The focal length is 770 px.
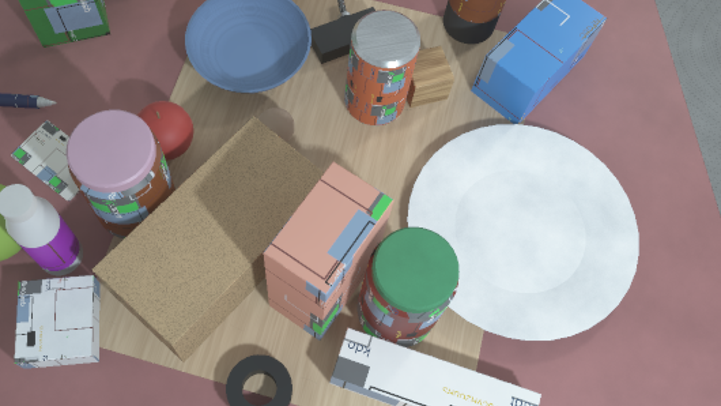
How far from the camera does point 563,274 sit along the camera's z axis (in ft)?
2.55

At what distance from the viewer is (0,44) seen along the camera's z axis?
835 millimetres

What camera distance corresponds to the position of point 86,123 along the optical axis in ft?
2.17

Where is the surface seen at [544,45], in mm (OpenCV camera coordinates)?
(189, -161, 800)

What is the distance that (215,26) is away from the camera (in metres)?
0.85

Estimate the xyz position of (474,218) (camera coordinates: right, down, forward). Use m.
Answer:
(0.116, 0.016, 0.793)

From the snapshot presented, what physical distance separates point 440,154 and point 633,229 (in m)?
0.21

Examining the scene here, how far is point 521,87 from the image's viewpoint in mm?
788

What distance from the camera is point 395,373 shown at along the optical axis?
0.69 meters

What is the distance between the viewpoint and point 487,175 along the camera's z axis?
81.4 cm

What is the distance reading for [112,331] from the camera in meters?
0.72

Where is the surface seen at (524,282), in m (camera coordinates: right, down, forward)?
(0.161, 0.078, 0.771)

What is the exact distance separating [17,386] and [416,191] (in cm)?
42.9

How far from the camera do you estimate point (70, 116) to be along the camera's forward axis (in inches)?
31.80
